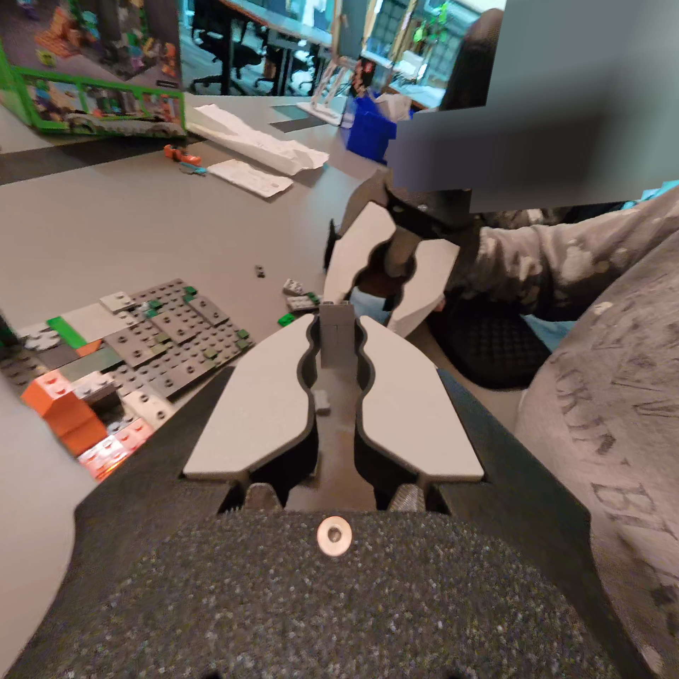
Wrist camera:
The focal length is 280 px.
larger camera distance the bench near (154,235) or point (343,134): point (343,134)
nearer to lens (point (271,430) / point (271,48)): point (271,430)
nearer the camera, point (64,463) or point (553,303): point (64,463)
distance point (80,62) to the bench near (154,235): 241 millimeters
